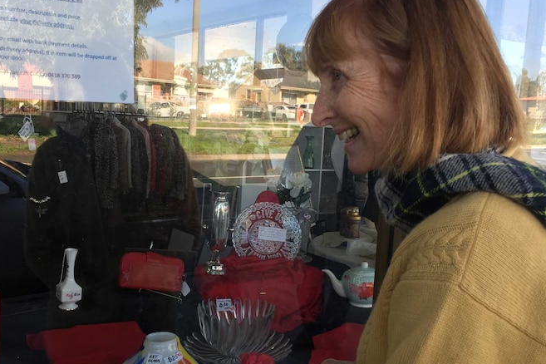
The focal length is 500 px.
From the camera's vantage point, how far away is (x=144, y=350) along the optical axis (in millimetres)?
1387

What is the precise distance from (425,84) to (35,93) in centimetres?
138

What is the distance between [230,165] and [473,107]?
3717 millimetres

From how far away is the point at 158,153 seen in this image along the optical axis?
340 cm

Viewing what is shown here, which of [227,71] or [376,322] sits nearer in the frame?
[376,322]

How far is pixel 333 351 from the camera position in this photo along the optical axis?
183cm

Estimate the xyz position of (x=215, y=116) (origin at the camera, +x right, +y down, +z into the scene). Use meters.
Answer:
(-0.55, -0.63, 4.81)

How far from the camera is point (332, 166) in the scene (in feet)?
9.41

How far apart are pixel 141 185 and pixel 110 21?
5.73 ft

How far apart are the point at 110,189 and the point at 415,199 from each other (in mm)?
2674

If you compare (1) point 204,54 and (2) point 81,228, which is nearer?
(2) point 81,228

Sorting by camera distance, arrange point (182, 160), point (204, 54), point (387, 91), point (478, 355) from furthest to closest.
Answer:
1. point (204, 54)
2. point (182, 160)
3. point (387, 91)
4. point (478, 355)

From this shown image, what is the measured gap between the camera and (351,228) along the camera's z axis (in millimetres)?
2459

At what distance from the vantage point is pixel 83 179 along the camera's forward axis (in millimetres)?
2256

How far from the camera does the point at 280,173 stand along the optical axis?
334 cm

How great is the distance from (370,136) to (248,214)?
129 cm

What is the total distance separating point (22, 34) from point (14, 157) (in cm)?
121

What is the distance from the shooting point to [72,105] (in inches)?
72.5

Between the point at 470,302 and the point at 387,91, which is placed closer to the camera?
the point at 470,302

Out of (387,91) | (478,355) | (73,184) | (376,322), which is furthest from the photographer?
(73,184)

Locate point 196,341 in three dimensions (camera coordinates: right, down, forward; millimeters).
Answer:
(-264, 548, 1728)

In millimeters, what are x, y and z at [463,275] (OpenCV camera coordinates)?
(206, 101, 550)

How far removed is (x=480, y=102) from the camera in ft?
2.40
